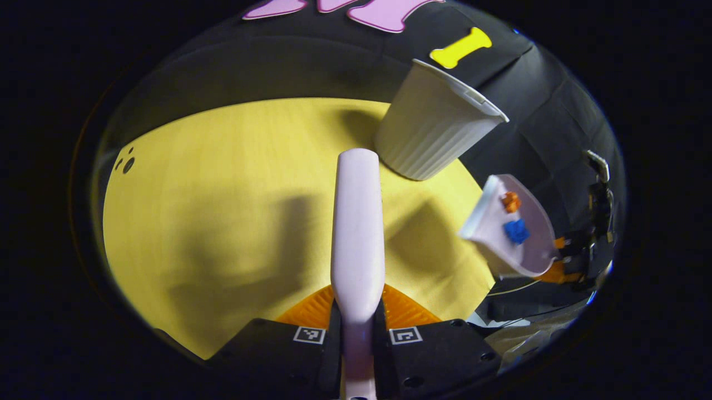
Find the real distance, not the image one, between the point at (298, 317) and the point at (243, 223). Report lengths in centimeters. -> 17.4
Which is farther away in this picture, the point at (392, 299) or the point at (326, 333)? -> point at (392, 299)
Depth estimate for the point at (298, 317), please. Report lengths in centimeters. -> 8.0
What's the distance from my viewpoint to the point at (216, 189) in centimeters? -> 20.6
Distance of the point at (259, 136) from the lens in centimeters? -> 26.5
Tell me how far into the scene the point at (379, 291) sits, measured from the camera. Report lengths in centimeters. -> 9.5
